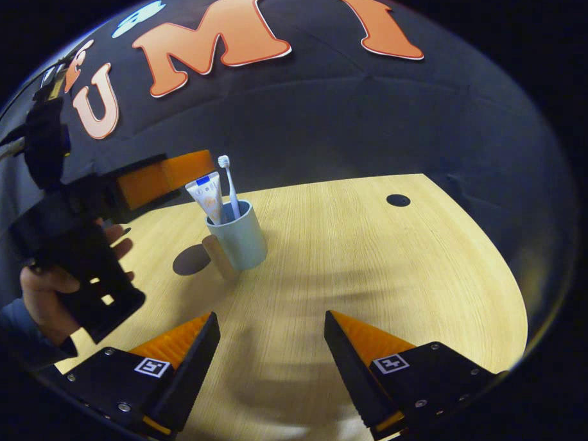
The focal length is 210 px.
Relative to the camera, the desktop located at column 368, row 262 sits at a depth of 275 millimetres.
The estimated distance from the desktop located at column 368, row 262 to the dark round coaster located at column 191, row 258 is 320 millimetres.
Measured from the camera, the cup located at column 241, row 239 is 284 millimetres away.
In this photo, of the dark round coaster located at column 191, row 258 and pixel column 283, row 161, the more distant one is pixel column 283, row 161.
